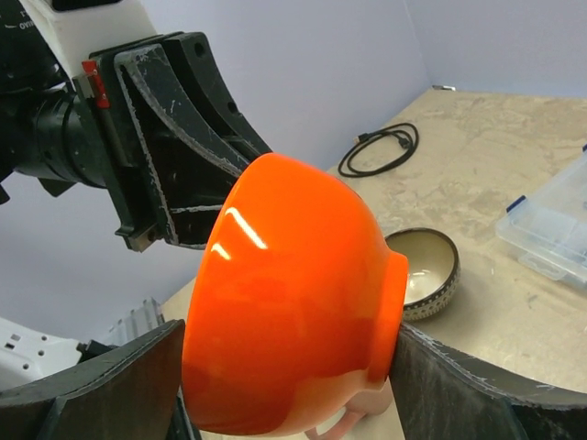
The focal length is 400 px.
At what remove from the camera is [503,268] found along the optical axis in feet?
1.450

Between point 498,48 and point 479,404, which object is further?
point 498,48

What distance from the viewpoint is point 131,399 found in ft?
0.308

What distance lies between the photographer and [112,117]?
17.4 centimetres

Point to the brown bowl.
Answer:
(428, 269)

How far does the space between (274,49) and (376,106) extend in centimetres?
25.1

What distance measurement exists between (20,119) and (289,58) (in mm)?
578

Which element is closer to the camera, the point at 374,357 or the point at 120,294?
the point at 374,357

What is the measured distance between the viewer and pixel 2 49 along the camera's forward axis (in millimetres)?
202

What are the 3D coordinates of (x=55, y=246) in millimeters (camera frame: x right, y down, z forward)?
(-404, 44, 664)

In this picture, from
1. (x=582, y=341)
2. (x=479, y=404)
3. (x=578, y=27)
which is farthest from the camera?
(x=578, y=27)

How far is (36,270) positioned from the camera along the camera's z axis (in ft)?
2.179

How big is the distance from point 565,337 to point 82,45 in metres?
0.426

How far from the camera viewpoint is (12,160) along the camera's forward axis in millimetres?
242

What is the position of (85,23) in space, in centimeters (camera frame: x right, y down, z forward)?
(-8.9, -8.4, 16.9)

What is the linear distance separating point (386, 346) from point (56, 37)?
0.174m

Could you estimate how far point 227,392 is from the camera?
111 millimetres

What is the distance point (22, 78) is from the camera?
211 mm
